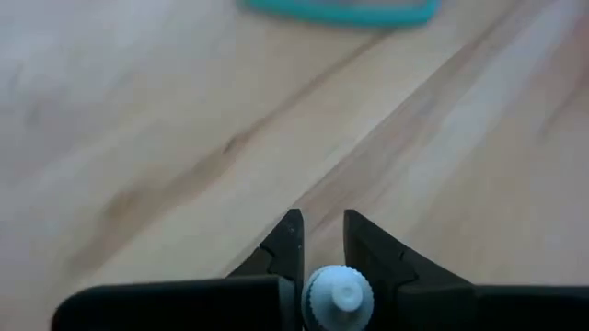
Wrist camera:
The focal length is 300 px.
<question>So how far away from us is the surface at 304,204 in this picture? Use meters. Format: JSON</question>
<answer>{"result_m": 0.133}</answer>
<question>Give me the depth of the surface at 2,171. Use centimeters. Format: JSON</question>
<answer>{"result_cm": 13.9}</answer>
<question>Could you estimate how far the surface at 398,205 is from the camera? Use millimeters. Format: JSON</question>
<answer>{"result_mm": 133}</answer>
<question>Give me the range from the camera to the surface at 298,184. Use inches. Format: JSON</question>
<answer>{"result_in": 5.4}</answer>
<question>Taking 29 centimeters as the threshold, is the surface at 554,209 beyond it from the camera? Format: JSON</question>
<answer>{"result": false}</answer>
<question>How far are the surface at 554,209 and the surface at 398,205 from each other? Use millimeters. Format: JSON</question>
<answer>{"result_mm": 71}</answer>
